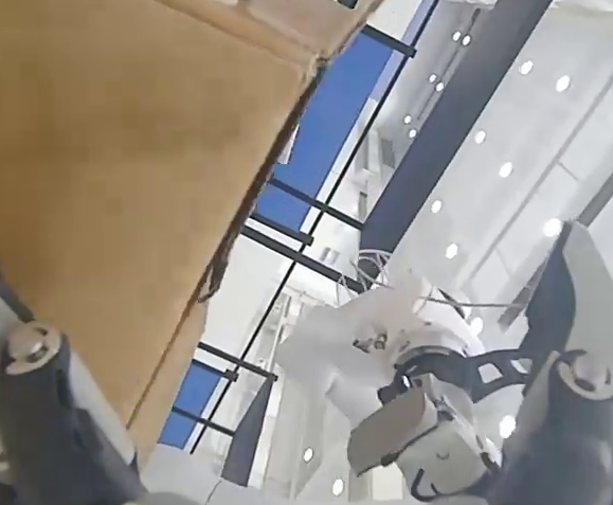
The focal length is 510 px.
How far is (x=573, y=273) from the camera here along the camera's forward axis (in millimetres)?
101

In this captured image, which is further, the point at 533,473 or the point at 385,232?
the point at 385,232

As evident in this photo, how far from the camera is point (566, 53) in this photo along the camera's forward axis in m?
5.891

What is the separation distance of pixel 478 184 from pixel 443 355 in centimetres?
655.5

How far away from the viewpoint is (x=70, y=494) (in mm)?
72

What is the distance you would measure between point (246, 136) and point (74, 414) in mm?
69

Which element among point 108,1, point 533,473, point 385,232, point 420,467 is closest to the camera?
point 533,473

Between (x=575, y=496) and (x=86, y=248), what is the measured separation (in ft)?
0.362

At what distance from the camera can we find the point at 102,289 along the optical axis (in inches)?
5.16

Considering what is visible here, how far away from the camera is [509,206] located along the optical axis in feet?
20.406

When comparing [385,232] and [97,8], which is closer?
[97,8]

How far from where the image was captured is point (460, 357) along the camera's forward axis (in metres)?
0.410

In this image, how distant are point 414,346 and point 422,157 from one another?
840 mm

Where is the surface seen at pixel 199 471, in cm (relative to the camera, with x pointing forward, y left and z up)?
(62.2, 12.7, -25.9)

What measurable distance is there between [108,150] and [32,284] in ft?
0.128

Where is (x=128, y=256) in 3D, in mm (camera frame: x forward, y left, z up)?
(128, 45, -1)

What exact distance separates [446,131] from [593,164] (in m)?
5.214

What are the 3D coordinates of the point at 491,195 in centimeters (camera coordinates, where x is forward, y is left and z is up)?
(642.7, -237.6, 72.9)

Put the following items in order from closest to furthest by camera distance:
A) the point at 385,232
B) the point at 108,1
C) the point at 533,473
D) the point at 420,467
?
the point at 533,473
the point at 108,1
the point at 420,467
the point at 385,232

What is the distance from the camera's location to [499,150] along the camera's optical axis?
250.25 inches

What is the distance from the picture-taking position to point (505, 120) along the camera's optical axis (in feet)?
20.435

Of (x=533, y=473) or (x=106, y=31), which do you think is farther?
(x=106, y=31)

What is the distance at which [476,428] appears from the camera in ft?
1.191
